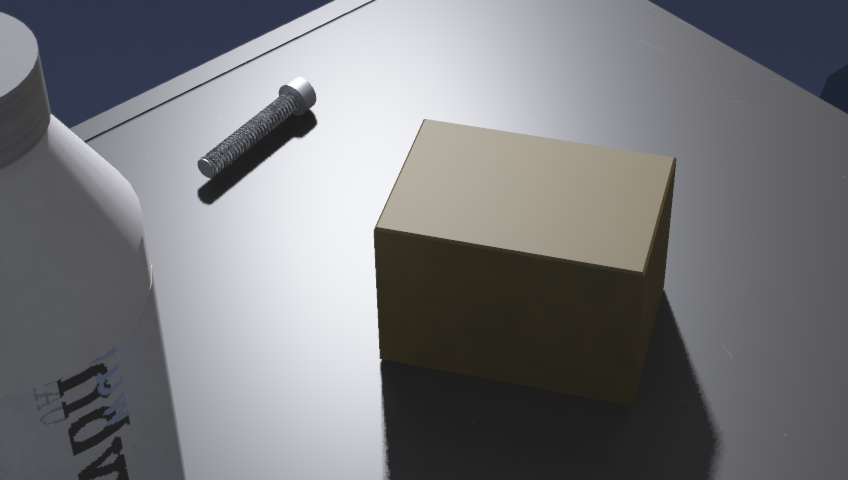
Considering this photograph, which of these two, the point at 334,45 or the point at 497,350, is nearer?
the point at 497,350

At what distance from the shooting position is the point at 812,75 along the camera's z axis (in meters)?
3.050

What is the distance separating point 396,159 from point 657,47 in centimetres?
8.7

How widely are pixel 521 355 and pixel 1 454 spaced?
12.7cm

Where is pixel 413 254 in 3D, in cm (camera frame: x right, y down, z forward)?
(-0.2, 0.3, 37.7)

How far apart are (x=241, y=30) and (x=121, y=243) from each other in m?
2.923

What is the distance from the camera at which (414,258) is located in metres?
0.378

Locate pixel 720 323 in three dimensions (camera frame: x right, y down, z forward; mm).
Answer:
(69, 19, 409)

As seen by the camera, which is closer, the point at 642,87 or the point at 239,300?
the point at 239,300

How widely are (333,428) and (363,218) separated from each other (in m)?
0.071

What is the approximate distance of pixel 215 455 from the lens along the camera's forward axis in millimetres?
381

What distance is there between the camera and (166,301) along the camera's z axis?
418 mm

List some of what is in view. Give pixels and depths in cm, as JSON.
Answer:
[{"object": "bolt", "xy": [259, 125], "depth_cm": 45.8}]

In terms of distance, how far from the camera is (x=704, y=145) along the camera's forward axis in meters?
0.459

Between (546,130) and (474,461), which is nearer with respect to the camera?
(474,461)

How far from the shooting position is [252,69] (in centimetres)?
48.8

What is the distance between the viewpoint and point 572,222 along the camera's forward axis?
0.376 metres

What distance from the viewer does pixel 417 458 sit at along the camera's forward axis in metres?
0.380
